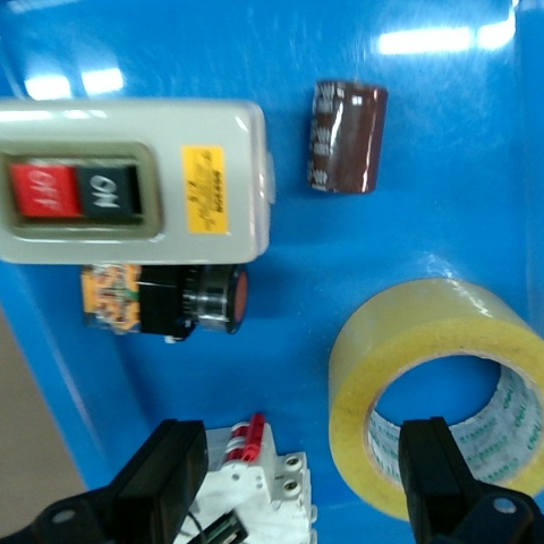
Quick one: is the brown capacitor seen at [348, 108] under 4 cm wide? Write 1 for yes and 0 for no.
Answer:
1
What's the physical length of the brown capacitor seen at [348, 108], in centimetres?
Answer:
4.1
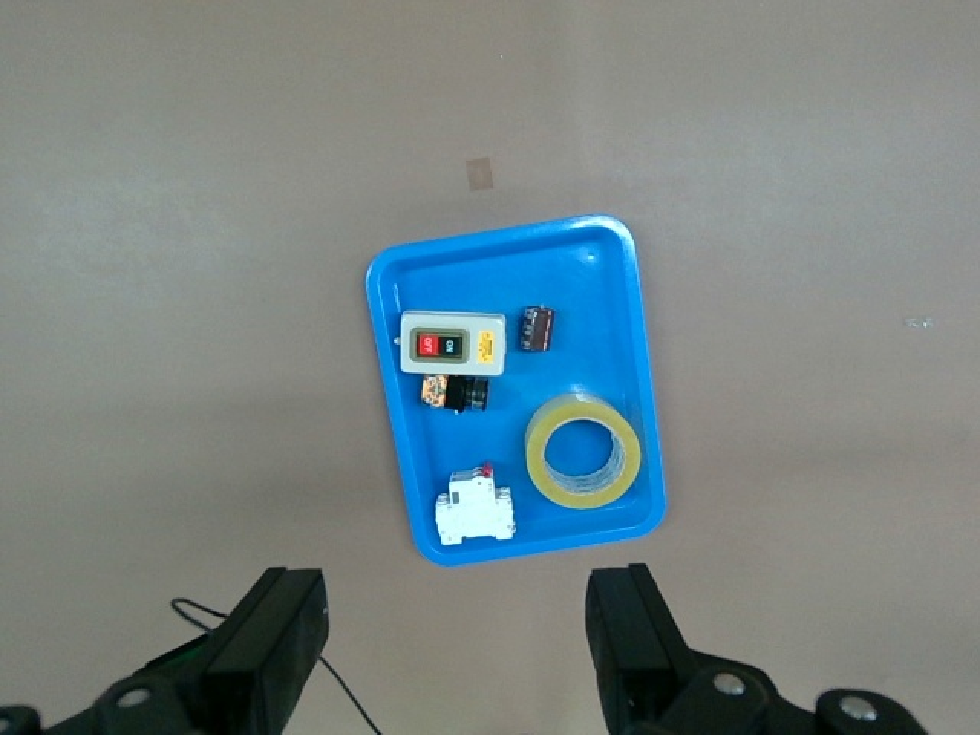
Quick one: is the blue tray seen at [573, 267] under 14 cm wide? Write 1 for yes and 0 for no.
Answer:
0
